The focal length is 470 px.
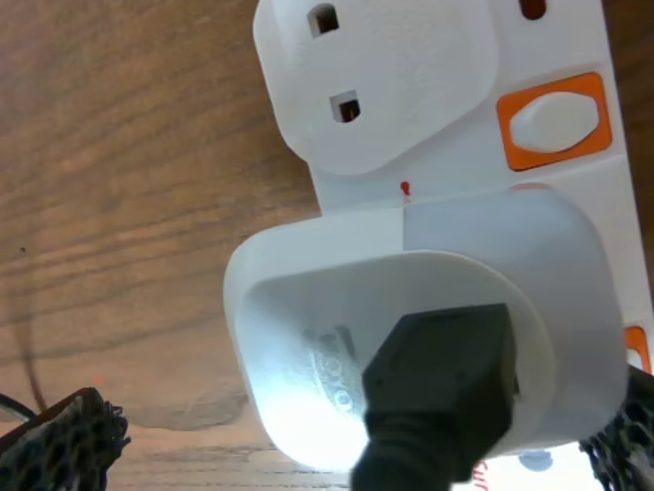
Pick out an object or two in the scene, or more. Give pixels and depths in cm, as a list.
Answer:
- white adapter (319,308): 8.0 cm
- free outlet (369,67): 9.7 cm

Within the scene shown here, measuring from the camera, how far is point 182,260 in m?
0.157

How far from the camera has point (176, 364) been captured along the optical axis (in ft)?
0.551

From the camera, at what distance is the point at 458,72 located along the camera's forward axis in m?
0.092

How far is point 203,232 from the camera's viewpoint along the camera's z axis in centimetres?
15.1

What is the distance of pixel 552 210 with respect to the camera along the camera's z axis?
7.3 cm

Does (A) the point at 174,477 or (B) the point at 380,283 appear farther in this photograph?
(A) the point at 174,477

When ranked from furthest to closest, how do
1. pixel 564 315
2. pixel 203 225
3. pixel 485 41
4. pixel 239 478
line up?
pixel 239 478 > pixel 203 225 > pixel 485 41 > pixel 564 315

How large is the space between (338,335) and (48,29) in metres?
0.145

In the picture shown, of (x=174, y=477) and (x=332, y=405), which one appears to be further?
(x=174, y=477)

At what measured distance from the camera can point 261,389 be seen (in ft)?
0.297

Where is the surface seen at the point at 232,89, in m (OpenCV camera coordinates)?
(-0.028, -0.045, 0.137)

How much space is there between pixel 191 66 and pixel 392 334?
109mm

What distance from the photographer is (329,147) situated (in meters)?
0.103

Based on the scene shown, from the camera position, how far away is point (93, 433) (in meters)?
0.093

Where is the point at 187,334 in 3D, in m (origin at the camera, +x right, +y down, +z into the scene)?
(-0.048, 0.031, 0.163)

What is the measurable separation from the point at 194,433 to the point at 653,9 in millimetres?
185
